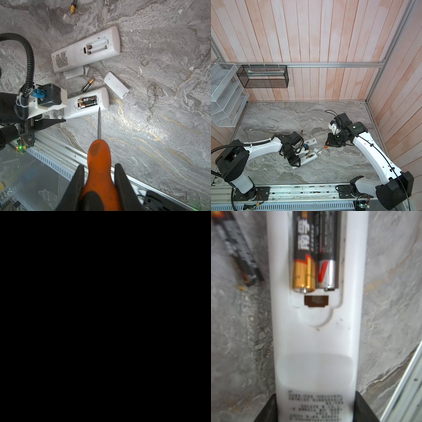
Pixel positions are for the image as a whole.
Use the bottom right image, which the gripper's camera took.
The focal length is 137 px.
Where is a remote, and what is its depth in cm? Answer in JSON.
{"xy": [316, 354], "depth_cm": 7.1}
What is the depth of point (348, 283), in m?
0.065
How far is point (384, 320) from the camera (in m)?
0.125
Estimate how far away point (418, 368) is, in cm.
16.5
